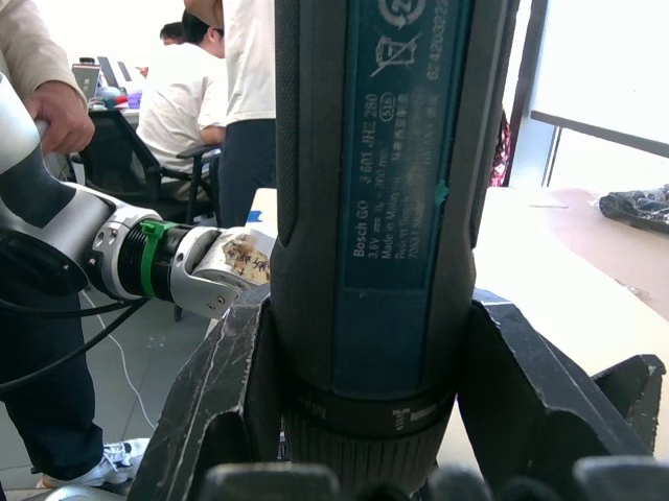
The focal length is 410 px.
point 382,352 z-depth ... 68 millimeters
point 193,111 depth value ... 1486 millimeters
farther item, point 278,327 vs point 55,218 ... Point 55,218
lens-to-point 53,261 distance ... 266 millimeters
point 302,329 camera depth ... 69 millimeters
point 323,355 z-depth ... 69 millimeters
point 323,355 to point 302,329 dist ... 6 millimeters
